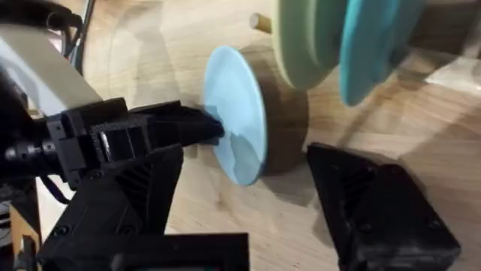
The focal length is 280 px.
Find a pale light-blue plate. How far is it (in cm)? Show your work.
Position in the image: (237, 120)
Opposite edges: (221, 46), (251, 183)
Apparent size = √((251 - 221)² + (183 - 46)²) = 140 px
True size ≈ 10.9 cm
Depth = focal length × true size / apparent size = 280 × 10.9 / 140 = 21.8 cm
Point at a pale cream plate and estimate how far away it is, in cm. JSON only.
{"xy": [308, 38], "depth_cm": 10.1}
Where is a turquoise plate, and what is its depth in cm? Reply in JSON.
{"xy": [376, 38], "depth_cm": 8.2}
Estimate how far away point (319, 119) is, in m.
0.20
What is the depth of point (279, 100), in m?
0.23
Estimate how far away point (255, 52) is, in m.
0.24
